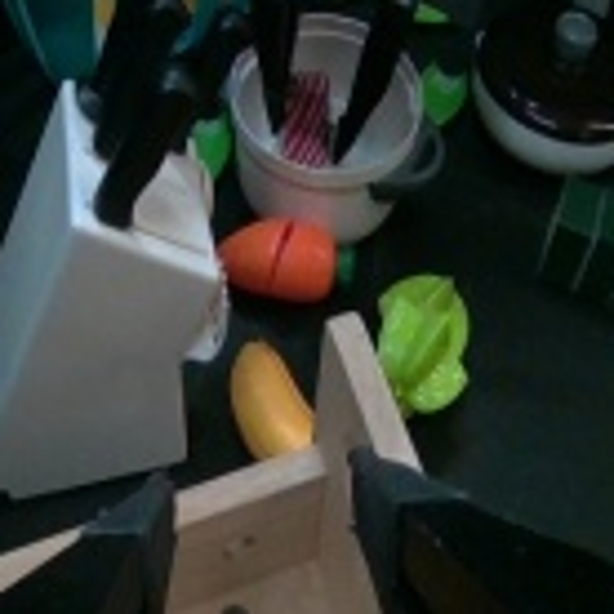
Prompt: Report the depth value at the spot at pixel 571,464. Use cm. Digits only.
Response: 35.5

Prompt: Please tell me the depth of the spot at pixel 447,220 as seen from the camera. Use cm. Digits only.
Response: 43.2

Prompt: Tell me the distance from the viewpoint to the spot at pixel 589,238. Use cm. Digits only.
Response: 38.9

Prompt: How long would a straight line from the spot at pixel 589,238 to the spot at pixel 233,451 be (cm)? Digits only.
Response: 20.9

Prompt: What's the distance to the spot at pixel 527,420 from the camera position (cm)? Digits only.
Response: 36.5

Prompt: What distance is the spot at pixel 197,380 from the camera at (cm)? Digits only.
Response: 36.9

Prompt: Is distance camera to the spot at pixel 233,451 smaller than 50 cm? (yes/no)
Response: yes

